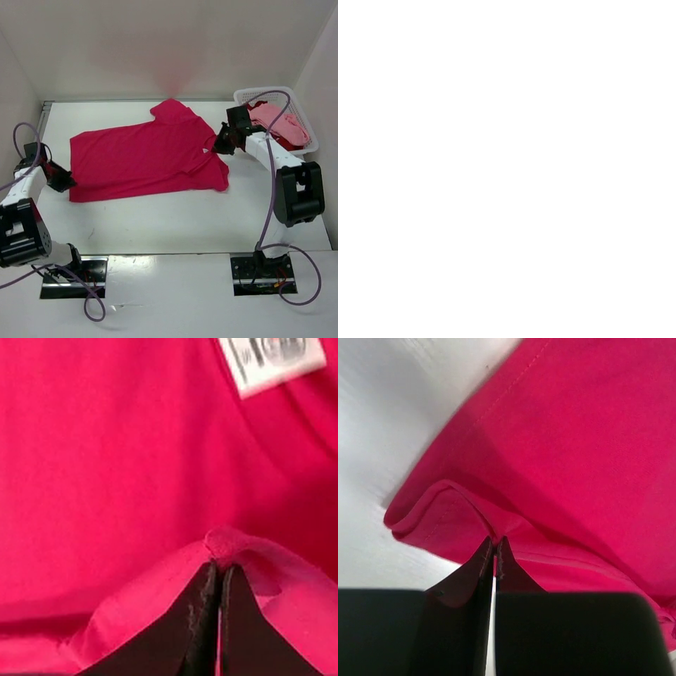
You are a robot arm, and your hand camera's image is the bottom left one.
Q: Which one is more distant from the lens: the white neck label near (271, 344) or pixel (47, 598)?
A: Pixel (47, 598)
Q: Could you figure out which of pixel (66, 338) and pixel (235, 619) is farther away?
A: Pixel (66, 338)
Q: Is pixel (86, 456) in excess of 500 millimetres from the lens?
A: No
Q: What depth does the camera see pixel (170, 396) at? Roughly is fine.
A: 244 millimetres
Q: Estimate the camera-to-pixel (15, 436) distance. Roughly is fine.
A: 305 millimetres
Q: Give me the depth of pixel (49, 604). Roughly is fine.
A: 335 millimetres
